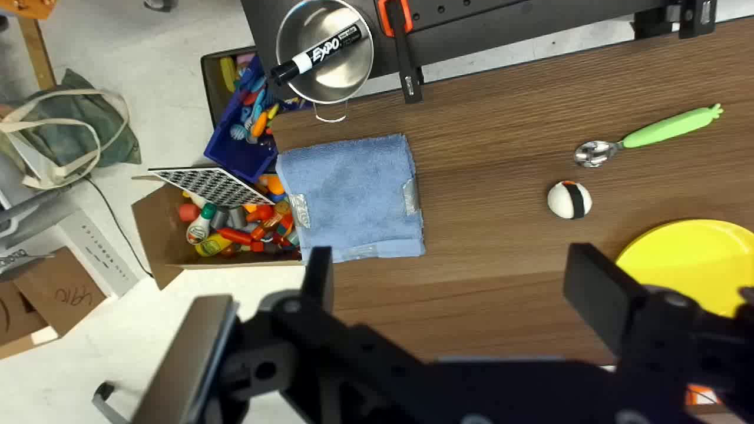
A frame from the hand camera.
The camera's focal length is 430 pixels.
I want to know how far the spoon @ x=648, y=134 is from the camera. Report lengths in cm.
The depth is 48.9 centimeters.

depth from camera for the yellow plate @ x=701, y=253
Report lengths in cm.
I'd say 53.8 centimeters.

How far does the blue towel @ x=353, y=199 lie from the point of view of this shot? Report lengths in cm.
Estimated at 57.1 centimeters.

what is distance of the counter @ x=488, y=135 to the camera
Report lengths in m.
0.526 meters.

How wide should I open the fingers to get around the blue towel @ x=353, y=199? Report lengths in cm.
Somewhere near 17.3 centimeters.

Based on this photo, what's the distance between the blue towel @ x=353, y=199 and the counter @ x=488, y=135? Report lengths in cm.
Roughly 18.9 centimeters.

